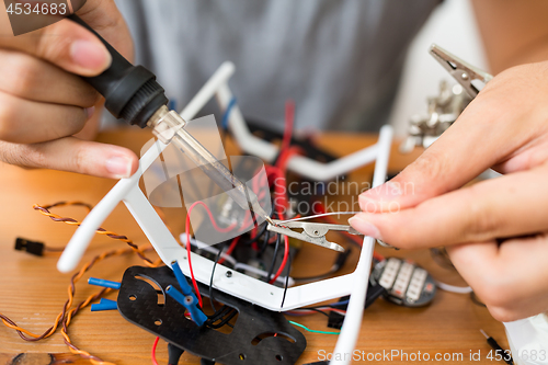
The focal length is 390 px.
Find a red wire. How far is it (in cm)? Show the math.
Pixel: (189, 241)
Endpoints: (200, 305), (203, 203)
Size in the image = √((203 - 200)² + (305 - 203)²) = 102 px
True size ≈ 5.6 cm
Distance = focal length × true size / size in the image = 390 × 5.6 / 102 = 21.4 cm
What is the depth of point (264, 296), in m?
0.215
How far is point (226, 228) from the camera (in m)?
0.257
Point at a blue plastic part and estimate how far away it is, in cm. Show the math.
Pixel: (189, 305)
Endpoints: (168, 286), (205, 320)
Size in the image = √((205 - 168)² + (320 - 286)²) = 50 px
True size ≈ 2.5 cm
Distance = focal length × true size / size in the image = 390 × 2.5 / 50 = 19.5 cm
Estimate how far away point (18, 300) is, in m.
0.230
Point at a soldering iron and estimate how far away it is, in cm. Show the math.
Pixel: (164, 124)
Endpoints: (68, 16), (272, 223)
Size in the image = √((272 - 68)² + (223 - 16)²) = 291 px
True size ≈ 14.0 cm
Distance = focal length × true size / size in the image = 390 × 14.0 / 291 = 18.8 cm
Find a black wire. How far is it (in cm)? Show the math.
Pixel: (213, 274)
Endpoints: (213, 309), (223, 242)
Size in the image = √((223 - 213)² + (309 - 242)²) = 68 px
True size ≈ 4.0 cm
Distance = focal length × true size / size in the image = 390 × 4.0 / 68 = 22.9 cm
